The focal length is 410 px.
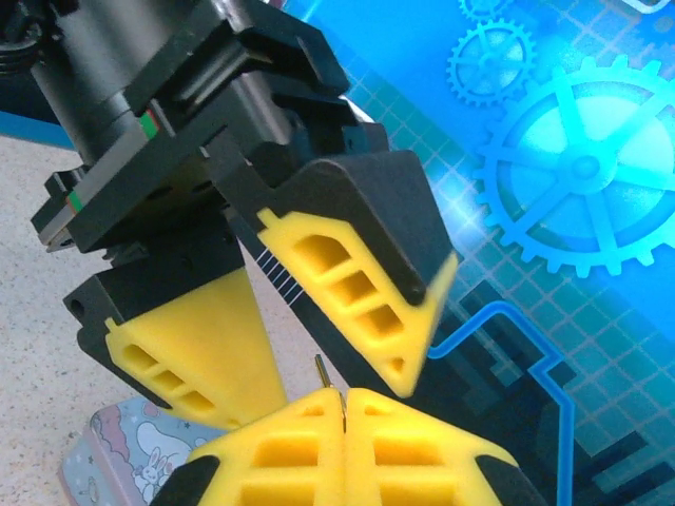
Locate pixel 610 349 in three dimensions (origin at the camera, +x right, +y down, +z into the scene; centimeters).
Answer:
(35.6, 12.1, 53.6)

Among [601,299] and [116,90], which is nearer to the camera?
[116,90]

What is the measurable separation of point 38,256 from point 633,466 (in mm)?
778

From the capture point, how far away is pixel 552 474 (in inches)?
22.27

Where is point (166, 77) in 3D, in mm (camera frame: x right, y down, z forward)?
(-35, -36, 82)

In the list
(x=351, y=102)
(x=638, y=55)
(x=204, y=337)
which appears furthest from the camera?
(x=351, y=102)

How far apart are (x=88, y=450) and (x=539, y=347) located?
0.542m

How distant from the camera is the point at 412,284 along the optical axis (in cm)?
8.7

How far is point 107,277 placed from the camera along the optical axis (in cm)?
11.7

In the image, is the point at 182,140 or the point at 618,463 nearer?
the point at 182,140

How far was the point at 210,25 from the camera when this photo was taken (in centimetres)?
7.6

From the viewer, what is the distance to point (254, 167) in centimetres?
8.1

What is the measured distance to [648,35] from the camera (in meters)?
0.519

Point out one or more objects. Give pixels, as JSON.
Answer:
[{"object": "key", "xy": [321, 373]}]

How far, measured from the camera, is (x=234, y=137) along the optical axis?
0.080 meters

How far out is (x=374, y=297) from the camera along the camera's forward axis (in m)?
0.093

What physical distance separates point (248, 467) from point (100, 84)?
0.306 ft

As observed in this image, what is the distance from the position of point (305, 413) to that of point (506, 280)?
1.882 ft
